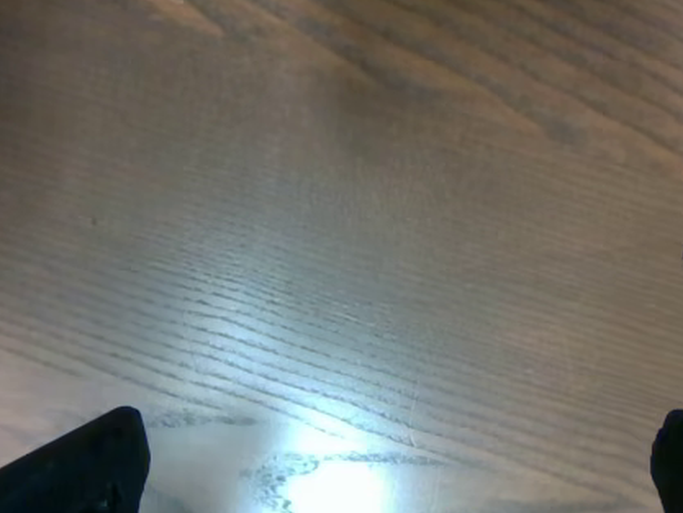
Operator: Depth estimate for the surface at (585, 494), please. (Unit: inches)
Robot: It's roughly 11.4 inches from the lens.
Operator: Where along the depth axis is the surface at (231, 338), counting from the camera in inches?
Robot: Somewhere near 11.0 inches.
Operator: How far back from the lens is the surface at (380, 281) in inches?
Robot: Maybe 10.7 inches.
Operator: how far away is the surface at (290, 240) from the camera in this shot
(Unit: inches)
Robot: Approximately 10.6 inches.
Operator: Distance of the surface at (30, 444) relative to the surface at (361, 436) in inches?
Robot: Close to 6.8 inches.
